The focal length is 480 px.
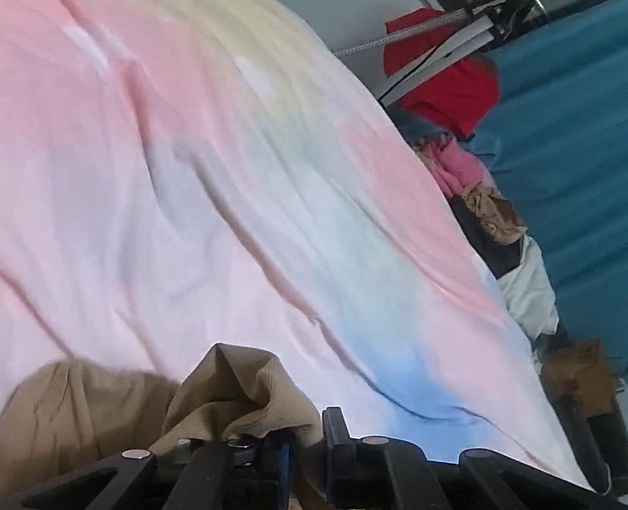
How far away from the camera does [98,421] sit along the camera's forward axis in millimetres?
153

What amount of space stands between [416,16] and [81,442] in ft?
4.796

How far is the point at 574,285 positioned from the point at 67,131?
1.931 meters

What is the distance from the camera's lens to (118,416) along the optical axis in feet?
0.517

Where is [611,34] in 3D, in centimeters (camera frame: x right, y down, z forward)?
(100.8, -79.1, 128.0)

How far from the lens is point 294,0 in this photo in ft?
5.059

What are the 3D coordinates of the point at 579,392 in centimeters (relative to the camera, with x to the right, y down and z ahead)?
(106.2, 51.9, 163.1)

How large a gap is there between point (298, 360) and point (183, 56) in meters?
0.236

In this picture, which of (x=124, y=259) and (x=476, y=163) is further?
(x=476, y=163)

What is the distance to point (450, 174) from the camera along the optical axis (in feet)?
4.556

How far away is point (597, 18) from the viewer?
1256 mm

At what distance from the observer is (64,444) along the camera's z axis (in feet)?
0.452

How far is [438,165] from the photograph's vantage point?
4.585ft

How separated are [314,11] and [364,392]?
156.3 centimetres

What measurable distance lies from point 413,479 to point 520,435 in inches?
23.74

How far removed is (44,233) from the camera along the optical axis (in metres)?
0.179

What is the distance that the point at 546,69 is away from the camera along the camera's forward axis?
1403mm

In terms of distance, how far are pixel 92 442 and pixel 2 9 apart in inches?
9.79

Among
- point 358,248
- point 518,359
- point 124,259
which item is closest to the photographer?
point 124,259

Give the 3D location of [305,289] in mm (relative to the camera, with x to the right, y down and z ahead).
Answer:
(-6, 23, 317)

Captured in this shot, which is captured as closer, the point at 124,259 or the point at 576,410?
the point at 124,259

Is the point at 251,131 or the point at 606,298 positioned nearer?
the point at 251,131

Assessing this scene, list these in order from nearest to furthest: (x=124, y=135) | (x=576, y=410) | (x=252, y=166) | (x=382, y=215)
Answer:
(x=124, y=135) < (x=252, y=166) < (x=382, y=215) < (x=576, y=410)
